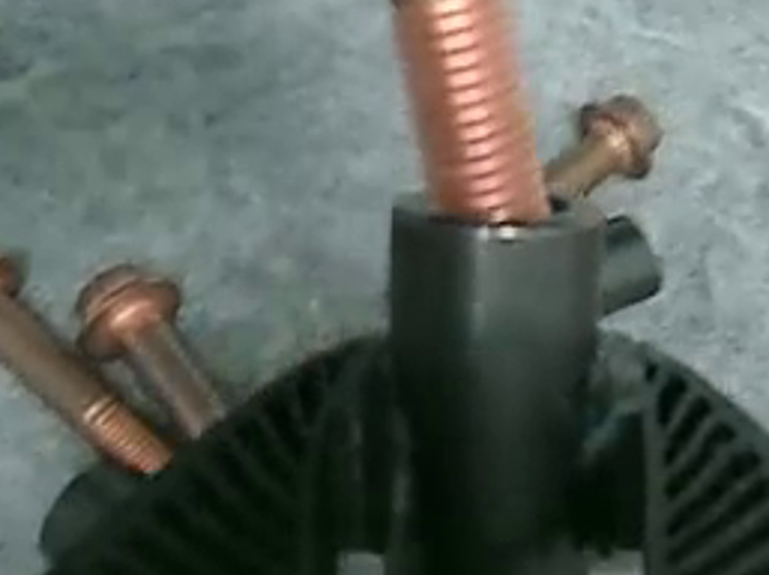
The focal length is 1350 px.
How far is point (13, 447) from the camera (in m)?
0.241
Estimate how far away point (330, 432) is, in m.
0.107
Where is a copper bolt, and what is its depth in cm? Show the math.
Pixel: (127, 306)
Endpoints: (86, 283), (214, 387)
Size in the image = sqrt((214 - 86)^2 + (387 - 283)^2) = 165 px
Physical size ≈ 3.1 cm
Distance = focal length * physical size / size in the image = 1350 * 3.1 / 165 = 25.4 cm
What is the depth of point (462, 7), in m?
0.117
